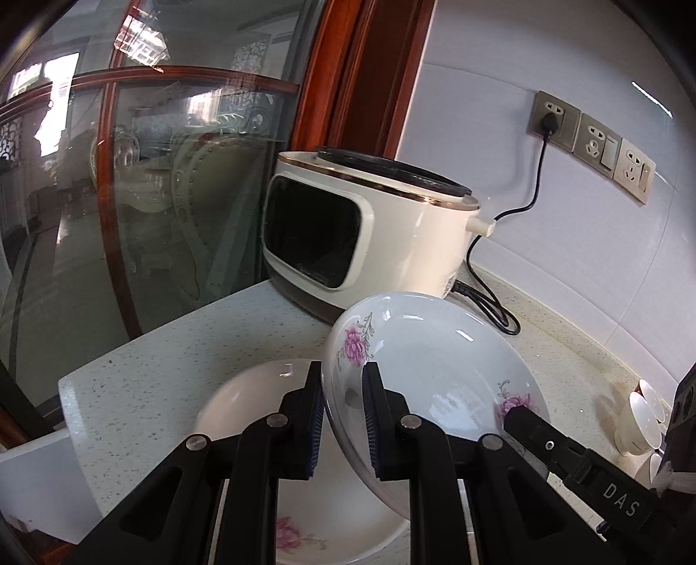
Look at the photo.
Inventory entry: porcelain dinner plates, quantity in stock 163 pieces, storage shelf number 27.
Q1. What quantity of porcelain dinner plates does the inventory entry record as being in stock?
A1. The entry records 163 pieces in stock.

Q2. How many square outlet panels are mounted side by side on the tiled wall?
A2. There are three outlet panels on the wall.

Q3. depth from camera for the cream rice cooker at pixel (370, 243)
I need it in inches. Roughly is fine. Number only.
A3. 8

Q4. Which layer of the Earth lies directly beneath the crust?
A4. The mantle lies directly beneath the Earth's crust.

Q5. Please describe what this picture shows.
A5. The picture shows black gripper fingers at a white floral plate above a speckled countertop, with another floral dish, a cream appliance, some small cups and a tiled wall nearby.

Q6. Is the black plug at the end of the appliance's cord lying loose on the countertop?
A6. No, the plug is inserted into an outlet on the wall.

